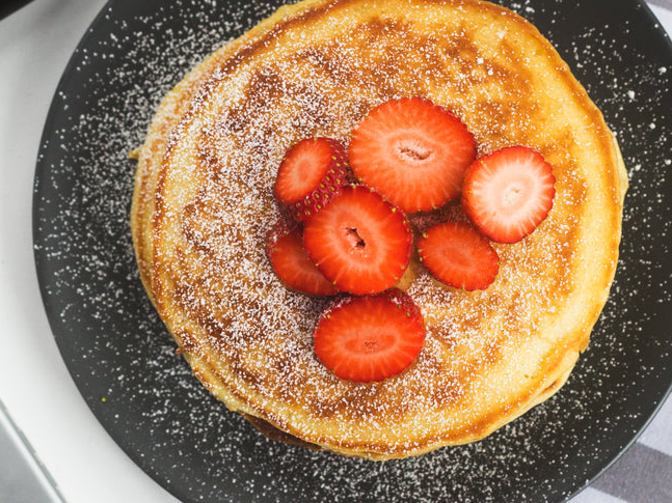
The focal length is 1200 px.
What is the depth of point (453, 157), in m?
0.384
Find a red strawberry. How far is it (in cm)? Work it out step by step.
Pixel: (412, 152)
Endpoints: (352, 136), (465, 168)
Apparent span = sqrt((465 - 352)^2 + (168 - 136)^2) = 117 px
Real span ≈ 3.7 cm
Distance from the camera = focal length * real span / apparent span = 1200 * 3.7 / 117 = 37.9 cm
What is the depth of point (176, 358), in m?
0.423
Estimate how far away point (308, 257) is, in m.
0.388
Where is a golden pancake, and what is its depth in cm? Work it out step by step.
Pixel: (330, 99)
Endpoints: (135, 196), (616, 238)
Apparent span = sqrt((616 - 135)^2 + (238 - 196)^2) = 483 px
Real span ≈ 16.1 cm
Distance from the camera = focal length * real span / apparent span = 1200 * 16.1 / 483 = 40.0 cm
